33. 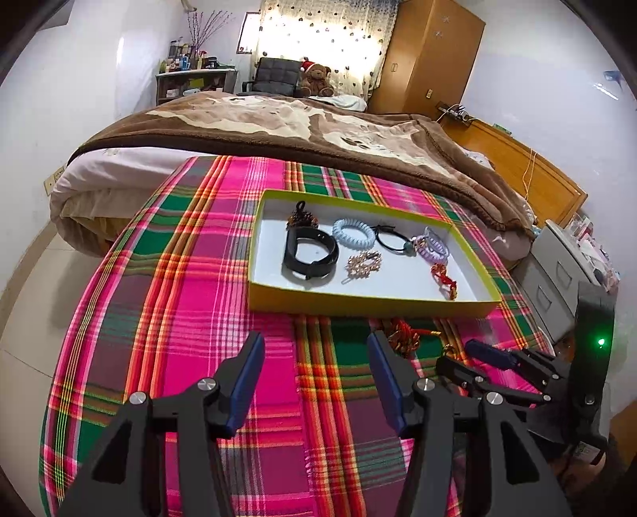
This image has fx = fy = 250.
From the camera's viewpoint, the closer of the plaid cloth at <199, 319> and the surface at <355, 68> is the plaid cloth at <199, 319>.
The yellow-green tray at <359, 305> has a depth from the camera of 8 in.
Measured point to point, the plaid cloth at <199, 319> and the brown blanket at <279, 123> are 35 in apart.
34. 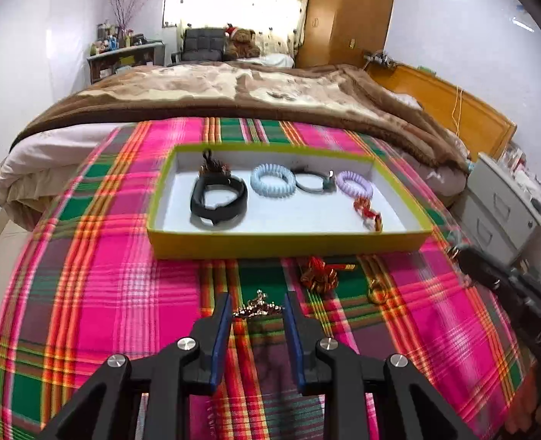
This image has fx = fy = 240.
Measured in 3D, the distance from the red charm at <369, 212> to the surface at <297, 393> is 8 in.
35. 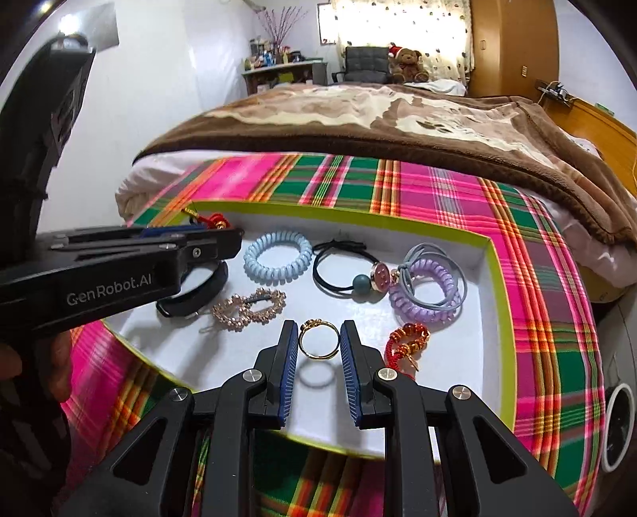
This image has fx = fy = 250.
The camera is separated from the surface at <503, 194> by 9 in.
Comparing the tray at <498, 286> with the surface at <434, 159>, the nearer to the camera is the tray at <498, 286>.
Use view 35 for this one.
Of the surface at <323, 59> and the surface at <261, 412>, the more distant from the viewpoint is the surface at <323, 59>.
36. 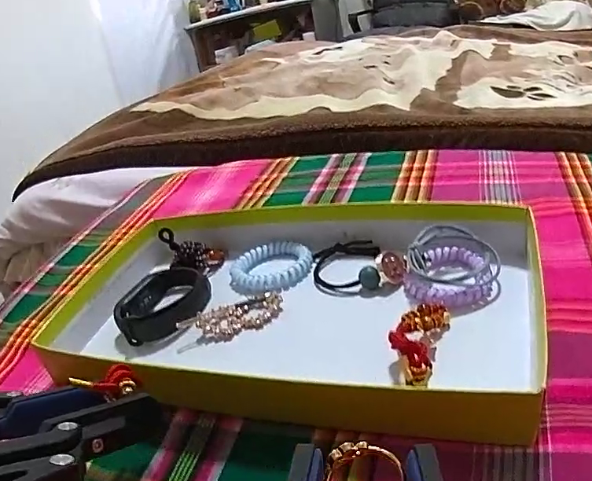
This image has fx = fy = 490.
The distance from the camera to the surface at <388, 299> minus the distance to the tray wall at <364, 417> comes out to 3 in.
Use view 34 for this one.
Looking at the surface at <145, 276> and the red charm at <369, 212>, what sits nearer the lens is the surface at <145, 276>.
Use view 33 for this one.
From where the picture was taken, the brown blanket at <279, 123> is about 32 in away.
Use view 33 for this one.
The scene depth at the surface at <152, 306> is 7 in.
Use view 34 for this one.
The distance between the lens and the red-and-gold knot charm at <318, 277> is 7 in.
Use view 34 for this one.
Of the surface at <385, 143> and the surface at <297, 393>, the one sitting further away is the surface at <385, 143>.
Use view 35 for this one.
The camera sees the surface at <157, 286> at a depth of 3 in.
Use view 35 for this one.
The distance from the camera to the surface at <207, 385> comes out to 5 in.
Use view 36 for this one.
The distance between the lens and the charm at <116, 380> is 9 in.
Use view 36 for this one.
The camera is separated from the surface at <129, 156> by 30 in.
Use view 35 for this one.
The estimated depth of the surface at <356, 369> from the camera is 3 in.
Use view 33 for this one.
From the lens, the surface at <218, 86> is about 67 in away.
